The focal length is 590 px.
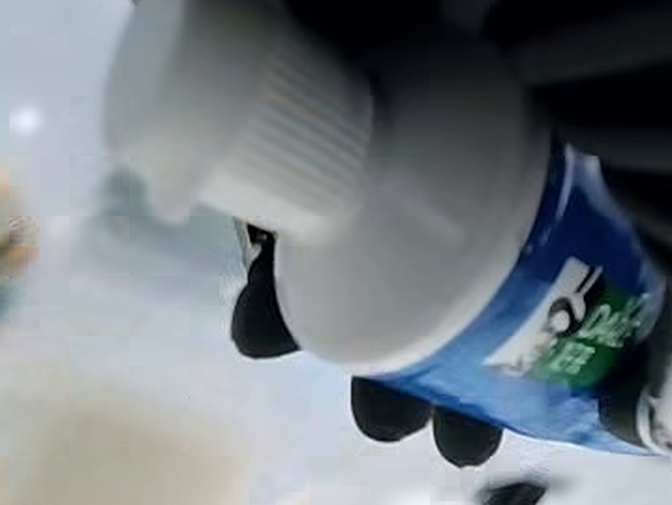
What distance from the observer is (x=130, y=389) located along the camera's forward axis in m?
0.49

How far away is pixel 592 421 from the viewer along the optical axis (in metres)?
0.11

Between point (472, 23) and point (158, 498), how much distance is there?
1.560 feet

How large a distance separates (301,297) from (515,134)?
0.143 ft

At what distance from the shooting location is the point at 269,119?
0.236ft

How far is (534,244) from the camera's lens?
85mm

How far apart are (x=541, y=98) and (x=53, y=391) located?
1.589 ft

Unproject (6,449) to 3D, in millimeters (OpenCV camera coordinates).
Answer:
(-232, 144, 453)

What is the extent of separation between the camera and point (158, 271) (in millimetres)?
530

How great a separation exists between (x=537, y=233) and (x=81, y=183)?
514mm

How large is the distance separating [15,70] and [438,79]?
0.56 m

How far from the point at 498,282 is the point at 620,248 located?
0.079 feet

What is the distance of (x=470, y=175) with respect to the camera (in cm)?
7.9

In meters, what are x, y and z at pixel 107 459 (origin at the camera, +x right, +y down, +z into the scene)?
(-0.171, 0.159, 0.467)

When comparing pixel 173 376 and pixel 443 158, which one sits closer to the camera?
pixel 443 158

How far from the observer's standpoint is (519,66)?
6.5 centimetres

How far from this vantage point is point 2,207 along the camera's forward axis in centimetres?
51.4

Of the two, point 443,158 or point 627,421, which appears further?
point 627,421

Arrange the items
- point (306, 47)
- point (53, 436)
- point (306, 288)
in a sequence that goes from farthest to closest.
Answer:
point (53, 436)
point (306, 288)
point (306, 47)

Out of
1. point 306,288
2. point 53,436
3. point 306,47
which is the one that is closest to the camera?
point 306,47

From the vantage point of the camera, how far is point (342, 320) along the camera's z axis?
0.308ft

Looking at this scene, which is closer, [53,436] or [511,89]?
[511,89]

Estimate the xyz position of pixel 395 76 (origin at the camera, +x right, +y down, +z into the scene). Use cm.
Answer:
(0.8, -2.4, 8.5)
